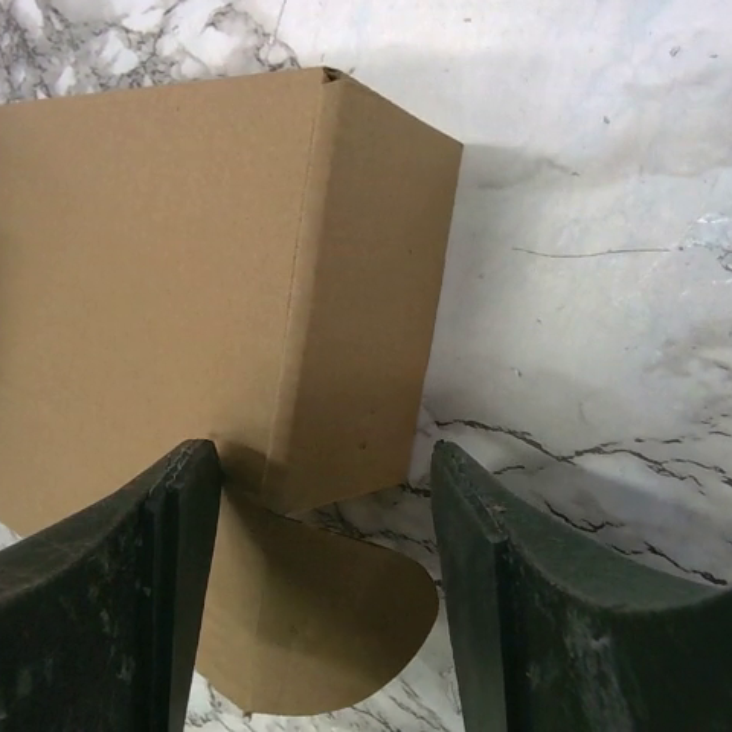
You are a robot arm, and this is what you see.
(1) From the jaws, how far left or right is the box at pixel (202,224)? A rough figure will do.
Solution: Left: 3 cm
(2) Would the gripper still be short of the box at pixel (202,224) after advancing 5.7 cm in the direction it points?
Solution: No
